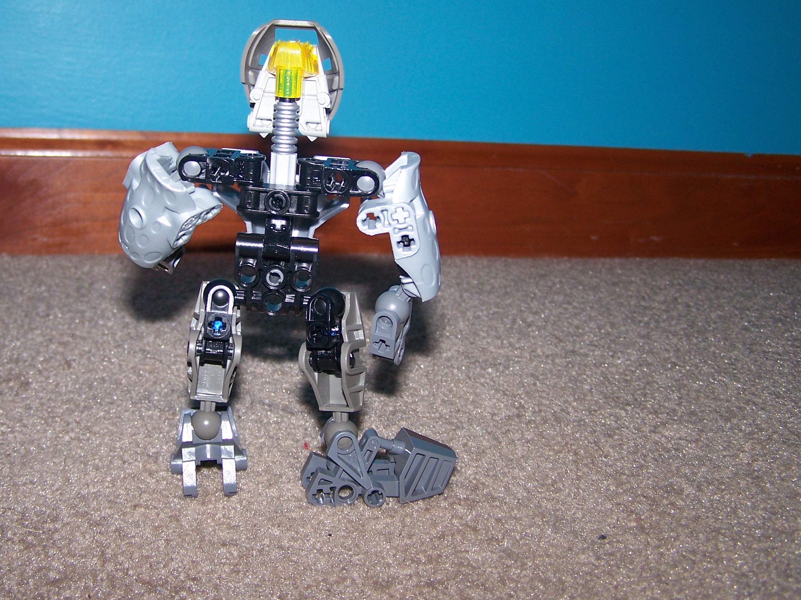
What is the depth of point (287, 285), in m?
0.287
